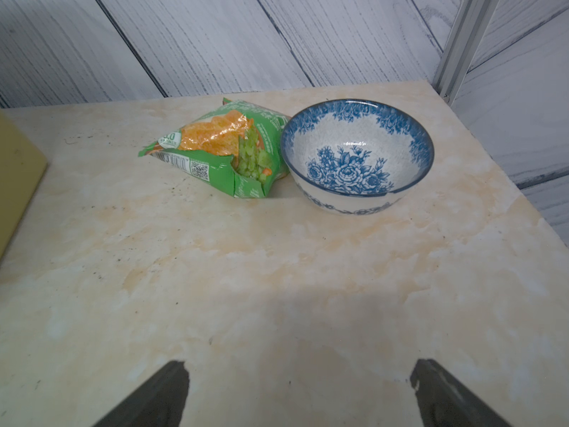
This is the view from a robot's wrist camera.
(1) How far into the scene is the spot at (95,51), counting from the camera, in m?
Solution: Approximately 0.35 meters.
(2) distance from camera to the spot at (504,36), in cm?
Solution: Approximately 28 centimeters.
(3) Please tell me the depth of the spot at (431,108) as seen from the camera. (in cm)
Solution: Approximately 30 centimeters.
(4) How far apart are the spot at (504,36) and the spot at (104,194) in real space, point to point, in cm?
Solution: Approximately 48 centimeters.
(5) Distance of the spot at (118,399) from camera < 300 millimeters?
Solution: Yes.
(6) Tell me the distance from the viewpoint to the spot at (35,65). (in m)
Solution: Approximately 0.36 meters.
